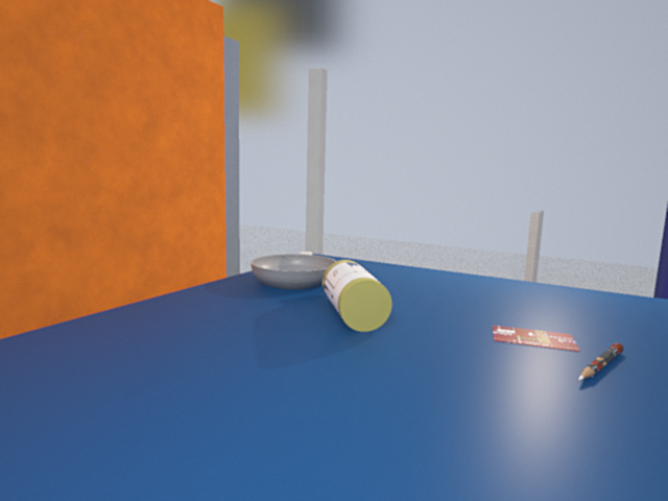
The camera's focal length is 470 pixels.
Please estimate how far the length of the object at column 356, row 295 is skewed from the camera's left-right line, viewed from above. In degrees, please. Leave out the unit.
79
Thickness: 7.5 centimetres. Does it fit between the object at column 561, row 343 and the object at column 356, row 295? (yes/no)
Yes
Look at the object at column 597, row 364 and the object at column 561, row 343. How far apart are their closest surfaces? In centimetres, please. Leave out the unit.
2.4
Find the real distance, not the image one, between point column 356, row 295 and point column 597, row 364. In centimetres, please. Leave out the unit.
24.4
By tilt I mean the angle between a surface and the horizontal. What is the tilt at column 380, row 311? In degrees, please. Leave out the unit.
90
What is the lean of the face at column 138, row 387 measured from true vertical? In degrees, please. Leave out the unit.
90
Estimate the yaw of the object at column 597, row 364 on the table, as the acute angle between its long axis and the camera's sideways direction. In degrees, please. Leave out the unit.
44
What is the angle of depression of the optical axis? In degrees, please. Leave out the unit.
10
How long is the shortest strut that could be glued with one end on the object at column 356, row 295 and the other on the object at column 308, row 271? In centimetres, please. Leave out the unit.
1.5
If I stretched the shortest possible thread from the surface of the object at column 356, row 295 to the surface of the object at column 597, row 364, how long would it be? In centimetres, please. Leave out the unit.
19.9
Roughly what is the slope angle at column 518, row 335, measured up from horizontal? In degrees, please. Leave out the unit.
0
